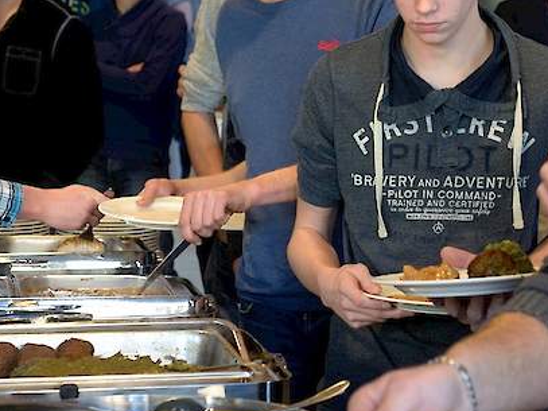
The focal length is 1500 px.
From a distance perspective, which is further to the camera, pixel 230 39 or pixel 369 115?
pixel 230 39

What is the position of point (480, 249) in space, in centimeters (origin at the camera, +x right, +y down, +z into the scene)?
(29, 6, 211)

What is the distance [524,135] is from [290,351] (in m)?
0.72

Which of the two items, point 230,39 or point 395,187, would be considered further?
point 230,39

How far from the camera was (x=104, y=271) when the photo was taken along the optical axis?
2691 mm

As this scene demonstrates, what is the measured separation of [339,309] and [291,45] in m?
0.77

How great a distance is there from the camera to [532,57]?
7.03 feet

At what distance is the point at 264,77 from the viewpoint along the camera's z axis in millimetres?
2679

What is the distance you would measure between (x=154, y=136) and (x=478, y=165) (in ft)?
11.0

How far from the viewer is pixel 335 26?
2.67 metres

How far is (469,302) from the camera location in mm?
1890

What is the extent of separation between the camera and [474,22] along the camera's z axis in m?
2.13

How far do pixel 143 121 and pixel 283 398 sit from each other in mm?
3637

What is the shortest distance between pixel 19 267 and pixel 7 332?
0.63 m

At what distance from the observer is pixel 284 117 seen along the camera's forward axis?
2.67 metres

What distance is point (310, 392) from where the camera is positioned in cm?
263

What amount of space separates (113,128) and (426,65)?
3274 millimetres

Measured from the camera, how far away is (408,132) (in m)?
2.11

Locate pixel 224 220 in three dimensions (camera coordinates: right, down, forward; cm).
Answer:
(-8, 2, 242)

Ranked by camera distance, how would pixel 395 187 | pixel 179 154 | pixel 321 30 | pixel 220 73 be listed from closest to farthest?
pixel 395 187, pixel 321 30, pixel 220 73, pixel 179 154

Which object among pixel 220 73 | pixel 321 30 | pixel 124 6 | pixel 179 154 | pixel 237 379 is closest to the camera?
pixel 237 379

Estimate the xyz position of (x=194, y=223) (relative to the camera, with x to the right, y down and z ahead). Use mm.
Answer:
(-126, 28, 2392)

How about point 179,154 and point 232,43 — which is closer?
point 232,43
